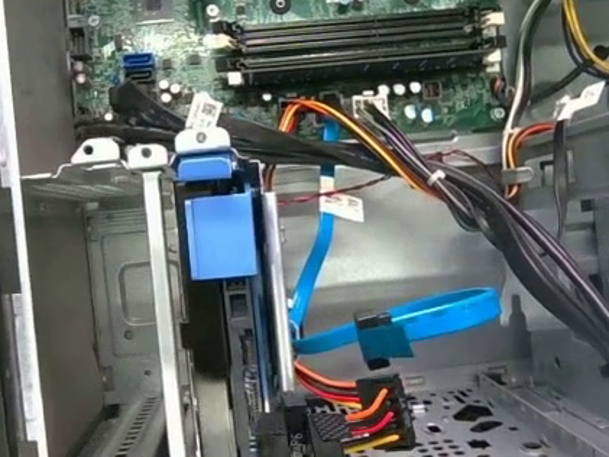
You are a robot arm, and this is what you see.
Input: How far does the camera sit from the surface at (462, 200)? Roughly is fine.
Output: 28 cm
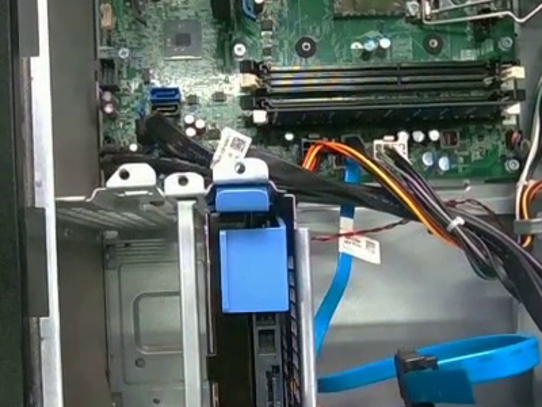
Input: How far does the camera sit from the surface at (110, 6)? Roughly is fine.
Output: 32 cm
